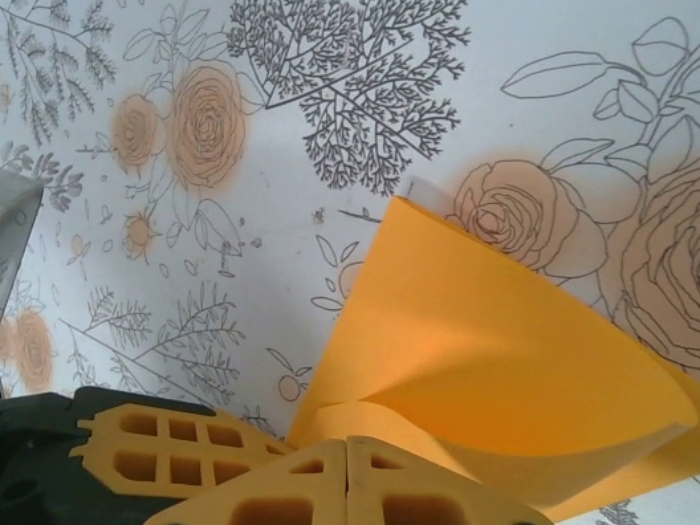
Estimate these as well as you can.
**How far off is the point at [550, 261] from whoever took this picture?**
Approximately 10.9 centimeters.

**Please compute the straight-line distance between the point at [505, 57] and the point at [550, 261].**
It comes to 4.4 centimeters.

**Estimate the distance that separates the point at [56, 398] and the point at [553, 330].**
About 12.4 centimeters.

**Tell me how far it is between the point at [397, 55] and the point at [525, 287].**
I get 6.4 centimeters.

**Assess if the point at [56, 398] is at a larger distance from the camera than the point at [167, 240].**
No.

**distance from camera to the point at [525, 287]?**
Somewhere near 11.0 centimeters.

**Depth ordering question: the point at [397, 55] in front of the point at [553, 330] relative to the camera?**
No.

**The point at [505, 57] is how far from the camera?**
Roughly 11.2 centimeters from the viewpoint.

